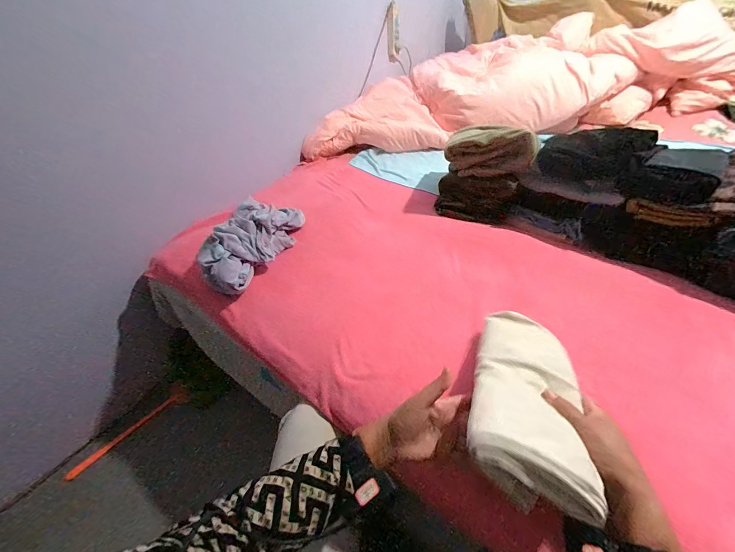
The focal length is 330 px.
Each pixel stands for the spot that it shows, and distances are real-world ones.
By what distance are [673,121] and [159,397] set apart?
2.163 metres

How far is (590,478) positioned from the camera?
34.0 cm

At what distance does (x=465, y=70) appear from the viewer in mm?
1464

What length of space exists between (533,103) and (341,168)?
2.509 feet

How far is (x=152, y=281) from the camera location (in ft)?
3.006

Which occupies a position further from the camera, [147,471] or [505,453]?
[147,471]

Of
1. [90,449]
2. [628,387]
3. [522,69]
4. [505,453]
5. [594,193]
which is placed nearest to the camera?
[505,453]

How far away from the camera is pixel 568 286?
0.709 m

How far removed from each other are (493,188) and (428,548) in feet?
2.649

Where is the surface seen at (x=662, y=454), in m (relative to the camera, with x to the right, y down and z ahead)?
(0.397, 0.241, 0.439)

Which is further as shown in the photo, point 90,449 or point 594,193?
point 90,449

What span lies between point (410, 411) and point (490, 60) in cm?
160.1

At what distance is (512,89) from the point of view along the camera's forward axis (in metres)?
1.227

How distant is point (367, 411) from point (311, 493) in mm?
170

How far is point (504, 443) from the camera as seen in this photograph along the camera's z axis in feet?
1.096

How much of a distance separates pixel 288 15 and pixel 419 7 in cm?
81.2

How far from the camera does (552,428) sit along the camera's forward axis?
1.271 feet

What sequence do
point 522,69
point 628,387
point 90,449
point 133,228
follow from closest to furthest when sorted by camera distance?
point 628,387
point 133,228
point 90,449
point 522,69

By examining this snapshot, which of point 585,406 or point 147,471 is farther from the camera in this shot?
point 147,471

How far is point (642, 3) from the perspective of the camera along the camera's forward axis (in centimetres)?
134.4

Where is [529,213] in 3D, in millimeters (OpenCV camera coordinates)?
(430, -167, 865)

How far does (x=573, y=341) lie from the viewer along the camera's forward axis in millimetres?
594

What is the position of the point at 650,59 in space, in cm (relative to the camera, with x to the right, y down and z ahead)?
(110.4, -84.4, 127.1)
